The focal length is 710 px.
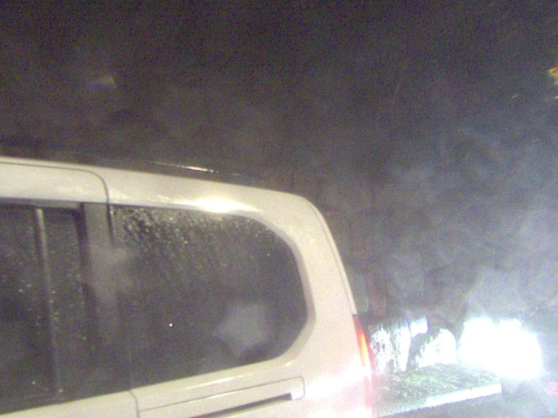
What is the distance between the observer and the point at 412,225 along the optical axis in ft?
34.4

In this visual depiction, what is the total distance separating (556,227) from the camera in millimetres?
14067

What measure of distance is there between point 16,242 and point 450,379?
8192 millimetres

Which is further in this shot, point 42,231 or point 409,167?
point 409,167

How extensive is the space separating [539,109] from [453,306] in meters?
14.1

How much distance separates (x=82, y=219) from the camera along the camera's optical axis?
6.06 ft

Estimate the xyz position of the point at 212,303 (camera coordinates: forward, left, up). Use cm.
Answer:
(230, 22, -30)

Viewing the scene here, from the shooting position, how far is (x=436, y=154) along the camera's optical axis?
18986mm

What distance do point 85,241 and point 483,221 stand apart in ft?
35.9

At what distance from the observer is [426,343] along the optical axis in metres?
10.3

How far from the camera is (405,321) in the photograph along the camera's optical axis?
9.88 m

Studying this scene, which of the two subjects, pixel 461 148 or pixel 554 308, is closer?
pixel 554 308

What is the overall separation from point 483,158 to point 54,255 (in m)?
20.4

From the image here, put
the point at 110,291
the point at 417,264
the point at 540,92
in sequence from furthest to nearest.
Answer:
the point at 540,92 > the point at 417,264 > the point at 110,291

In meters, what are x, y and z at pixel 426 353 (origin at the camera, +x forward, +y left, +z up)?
(10.19, -2.00, -1.95)

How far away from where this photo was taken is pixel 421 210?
35.6 feet

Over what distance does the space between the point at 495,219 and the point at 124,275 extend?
11.1 meters

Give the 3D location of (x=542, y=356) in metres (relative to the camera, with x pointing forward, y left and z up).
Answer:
(7.06, -2.42, -1.34)

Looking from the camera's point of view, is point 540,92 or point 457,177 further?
point 540,92

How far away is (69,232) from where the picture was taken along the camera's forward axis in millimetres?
1806

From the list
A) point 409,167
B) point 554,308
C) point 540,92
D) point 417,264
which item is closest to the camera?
point 554,308

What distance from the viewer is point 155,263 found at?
6.54ft

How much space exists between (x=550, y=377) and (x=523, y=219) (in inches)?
273
